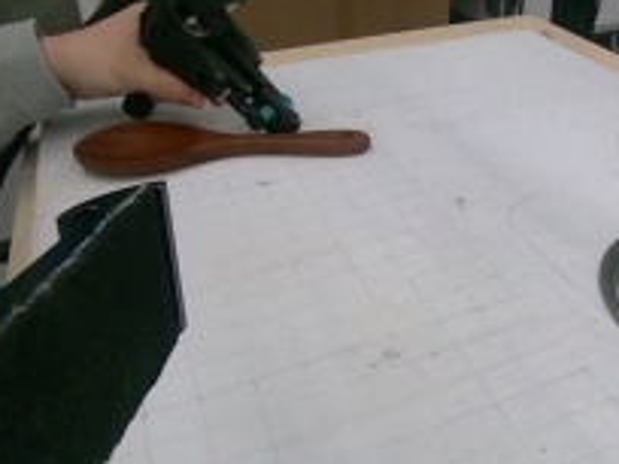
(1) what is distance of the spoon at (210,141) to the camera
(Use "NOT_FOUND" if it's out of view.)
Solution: 51.0 centimeters
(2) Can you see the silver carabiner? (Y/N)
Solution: N
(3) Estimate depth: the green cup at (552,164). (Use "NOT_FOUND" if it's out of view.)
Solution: NOT_FOUND
